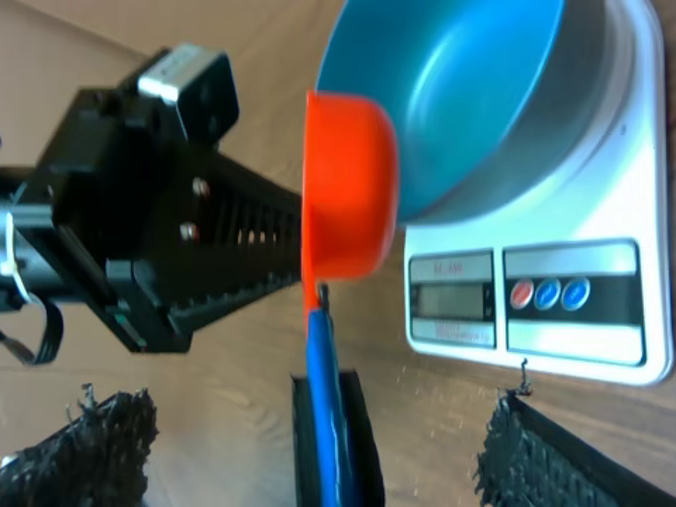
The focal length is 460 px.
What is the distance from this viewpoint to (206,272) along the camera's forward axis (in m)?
0.154

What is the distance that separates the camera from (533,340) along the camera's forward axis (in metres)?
0.236

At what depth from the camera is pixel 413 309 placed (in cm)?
30.6

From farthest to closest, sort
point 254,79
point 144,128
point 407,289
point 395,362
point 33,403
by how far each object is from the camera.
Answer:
1. point 33,403
2. point 254,79
3. point 395,362
4. point 407,289
5. point 144,128

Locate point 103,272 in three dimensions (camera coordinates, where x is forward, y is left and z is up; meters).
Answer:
(0.148, 0.078, -0.006)

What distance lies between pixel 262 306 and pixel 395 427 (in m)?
0.245

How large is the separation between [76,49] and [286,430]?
77.4 cm

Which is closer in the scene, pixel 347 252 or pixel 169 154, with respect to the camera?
pixel 347 252

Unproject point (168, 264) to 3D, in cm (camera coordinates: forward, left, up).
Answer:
(14.8, 5.6, -0.4)

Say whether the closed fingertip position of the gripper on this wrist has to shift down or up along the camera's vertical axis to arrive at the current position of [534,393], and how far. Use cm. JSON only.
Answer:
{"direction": "down", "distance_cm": 4.1}

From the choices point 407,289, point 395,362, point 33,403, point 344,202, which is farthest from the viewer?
point 33,403

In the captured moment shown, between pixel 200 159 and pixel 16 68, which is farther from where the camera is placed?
pixel 16 68

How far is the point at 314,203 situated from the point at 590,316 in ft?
0.511

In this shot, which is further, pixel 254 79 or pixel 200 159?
pixel 254 79

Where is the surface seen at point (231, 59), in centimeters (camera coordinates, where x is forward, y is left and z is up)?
(78.5, 18.5, 33.7)

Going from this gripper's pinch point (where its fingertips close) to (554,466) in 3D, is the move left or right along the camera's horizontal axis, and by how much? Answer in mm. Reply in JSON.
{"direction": "right", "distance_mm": 36}

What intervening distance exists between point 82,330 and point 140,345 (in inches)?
27.56

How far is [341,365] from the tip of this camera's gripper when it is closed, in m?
0.299

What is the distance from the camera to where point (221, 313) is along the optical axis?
0.173 meters

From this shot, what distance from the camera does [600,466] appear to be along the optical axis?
0.211ft

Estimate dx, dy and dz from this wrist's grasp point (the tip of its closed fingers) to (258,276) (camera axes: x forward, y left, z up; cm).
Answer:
(6.9, 2.6, 2.6)

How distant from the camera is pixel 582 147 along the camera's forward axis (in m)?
0.209

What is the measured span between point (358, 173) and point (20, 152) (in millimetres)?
826

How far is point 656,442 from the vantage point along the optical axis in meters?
0.199

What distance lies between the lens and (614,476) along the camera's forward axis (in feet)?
0.204

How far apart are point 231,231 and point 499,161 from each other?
0.107 meters

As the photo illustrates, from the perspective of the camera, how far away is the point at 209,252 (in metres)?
0.156
